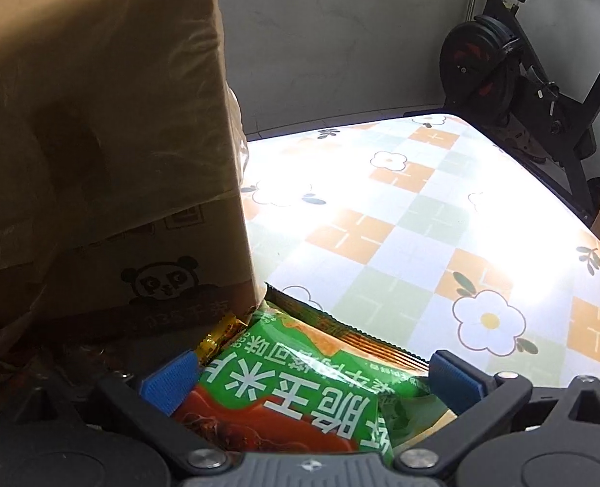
Which object lies further away from the lens, the exercise bike at (533, 76) or the flowered tablecloth at (436, 237)? Answer: The exercise bike.
Guess how far pixel (372, 2) is from the lens. I need it in millimeters. Answer: 1299 mm.
For this photo, is pixel (502, 125) or pixel (220, 227) closer to the camera? Answer: Pixel (220, 227).
Give me the depth of pixel (103, 41). I need it in millimeters. Answer: 107 mm.
